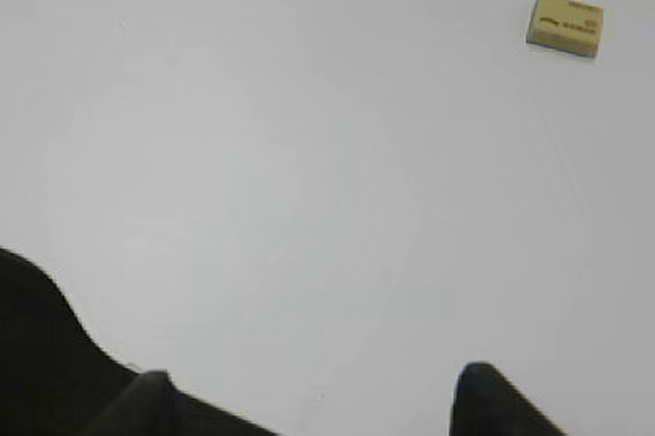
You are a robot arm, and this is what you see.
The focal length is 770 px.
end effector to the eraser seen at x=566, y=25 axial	272 millimeters
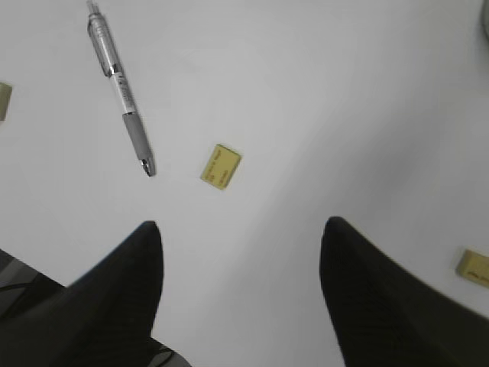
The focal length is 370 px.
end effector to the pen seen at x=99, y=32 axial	222 millimeters
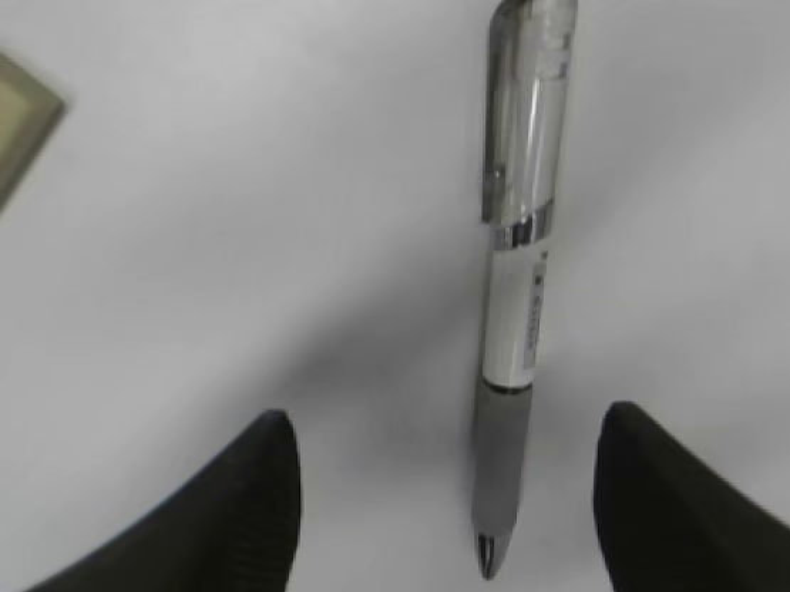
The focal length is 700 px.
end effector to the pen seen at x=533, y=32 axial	39 millimeters
